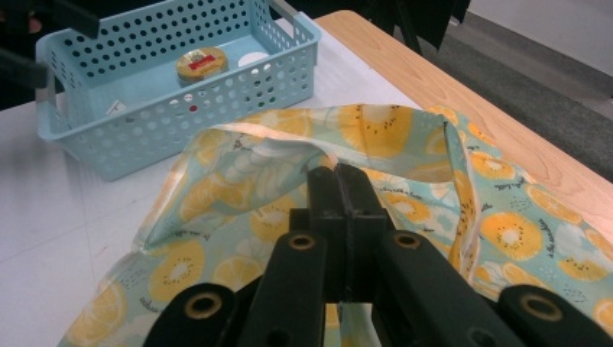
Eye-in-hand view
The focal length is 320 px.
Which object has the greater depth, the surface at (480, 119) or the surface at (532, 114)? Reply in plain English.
Given the surface at (480, 119) and the surface at (532, 114), the farther one from the lens is the surface at (532, 114).
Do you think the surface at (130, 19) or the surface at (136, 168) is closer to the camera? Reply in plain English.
Looking at the surface at (130, 19) and the surface at (136, 168), the camera sits closer to the surface at (136, 168).
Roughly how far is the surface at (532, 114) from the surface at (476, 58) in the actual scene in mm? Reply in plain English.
The distance from the surface at (532, 114) to the surface at (476, 58) is 405 millimeters.
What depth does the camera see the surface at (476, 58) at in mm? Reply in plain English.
From the viewpoint of this photo, the surface at (476, 58) is 1484 millimeters away.
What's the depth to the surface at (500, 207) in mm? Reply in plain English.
From the lens, the surface at (500, 207) is about 289 millimeters away.
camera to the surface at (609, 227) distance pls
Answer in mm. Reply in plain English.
In camera coordinates, the surface at (609, 227) has a depth of 300 millimeters.
